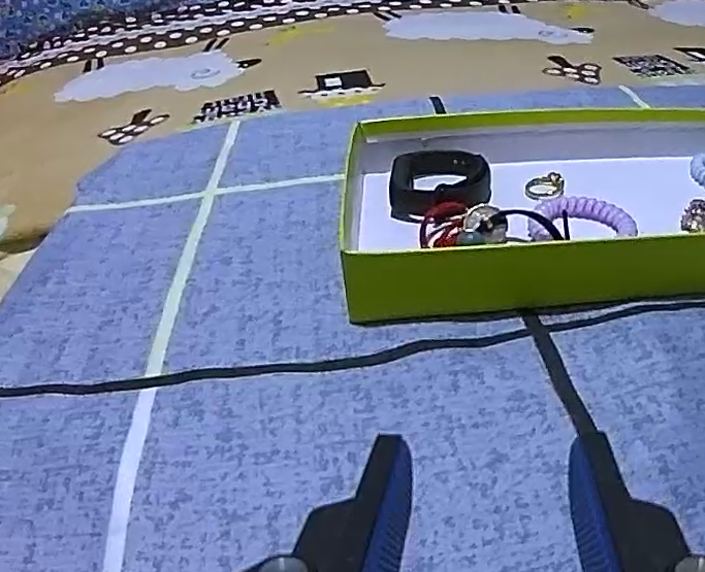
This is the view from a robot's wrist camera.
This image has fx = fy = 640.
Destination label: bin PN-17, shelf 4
Question: The spot at (253, 31): more than 66 centimeters from the lens or not? Answer yes or no.
Answer: yes

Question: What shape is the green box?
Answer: Rectangular

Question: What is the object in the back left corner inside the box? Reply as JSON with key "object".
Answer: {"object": "black wristband"}

Question: I need to know: is the spot at (248, 470) nearer the camera than the shallow lime-green tray located at (620, 282) is? Answer yes or no.
Answer: yes

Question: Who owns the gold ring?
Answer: Can't tell from the photo

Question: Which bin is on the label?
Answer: PN-17

Question: Which has more distance from the camera: the spot at (583, 286) or the spot at (655, 180)? Answer in a sentence.
Answer: I think the spot at (655, 180).

